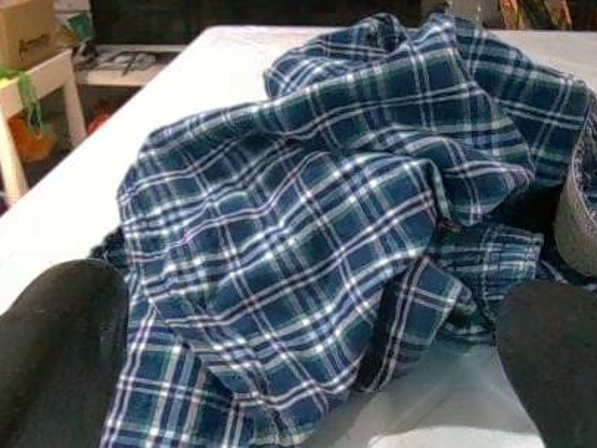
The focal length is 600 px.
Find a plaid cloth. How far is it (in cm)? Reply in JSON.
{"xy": [327, 227], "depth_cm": 22.6}
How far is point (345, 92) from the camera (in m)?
0.222
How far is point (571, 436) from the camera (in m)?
0.082
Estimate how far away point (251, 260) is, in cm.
23.3
